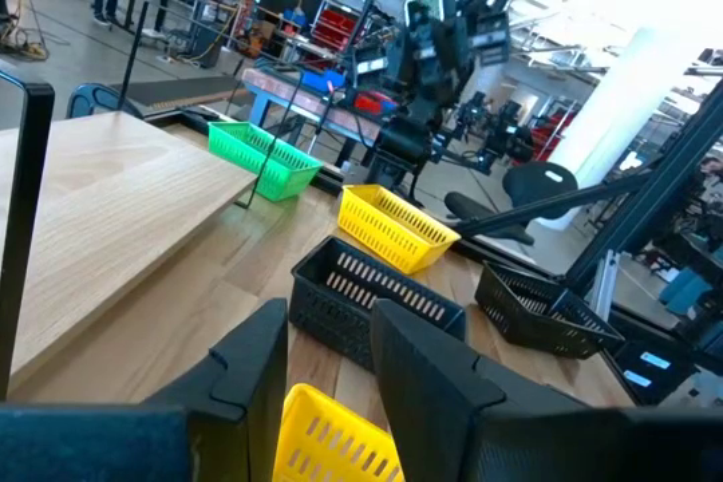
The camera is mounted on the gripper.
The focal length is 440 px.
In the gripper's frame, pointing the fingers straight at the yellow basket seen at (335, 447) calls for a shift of 1.0 cm to the right and 13.1 cm down.
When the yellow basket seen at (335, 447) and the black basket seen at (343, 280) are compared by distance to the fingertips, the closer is the yellow basket.
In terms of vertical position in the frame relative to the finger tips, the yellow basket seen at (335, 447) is further down.
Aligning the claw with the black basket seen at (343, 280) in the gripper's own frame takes 3.8 cm to the right and 14.3 cm down.
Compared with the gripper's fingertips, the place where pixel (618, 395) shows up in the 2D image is lower.
